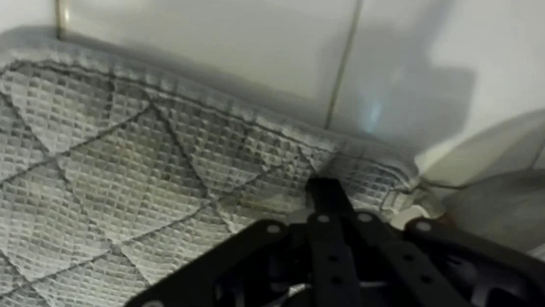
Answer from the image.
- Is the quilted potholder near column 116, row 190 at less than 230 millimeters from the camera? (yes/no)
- Yes
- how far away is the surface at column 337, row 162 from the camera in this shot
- 162 millimeters
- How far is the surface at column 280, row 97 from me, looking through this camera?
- 156 millimeters
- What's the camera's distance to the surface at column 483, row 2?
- 149 millimeters
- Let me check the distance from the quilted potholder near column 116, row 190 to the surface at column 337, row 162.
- 97 millimeters
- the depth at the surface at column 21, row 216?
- 150 millimeters
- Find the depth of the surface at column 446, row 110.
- 169 millimeters
